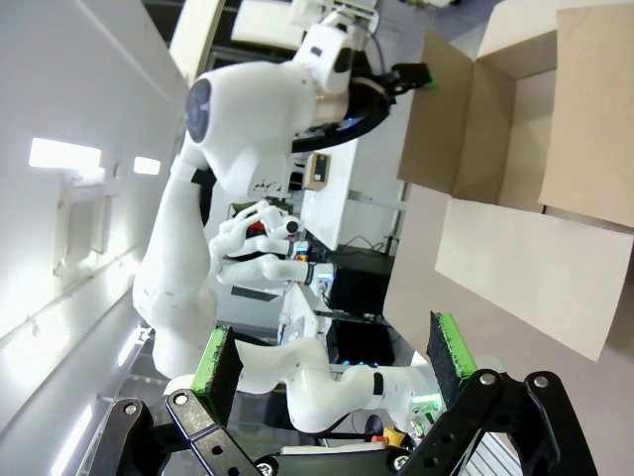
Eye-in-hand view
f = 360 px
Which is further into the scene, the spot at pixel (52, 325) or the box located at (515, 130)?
The spot at pixel (52, 325) lies farther out.
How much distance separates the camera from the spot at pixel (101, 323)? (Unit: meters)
2.691 meters.
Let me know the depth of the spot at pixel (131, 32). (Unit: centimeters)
Its depth is about 224.8 centimeters.
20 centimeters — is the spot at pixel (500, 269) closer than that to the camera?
No
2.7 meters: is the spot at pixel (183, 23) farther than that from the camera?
Yes
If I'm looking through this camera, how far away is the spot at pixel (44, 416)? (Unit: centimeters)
Close to 172.2 centimeters.
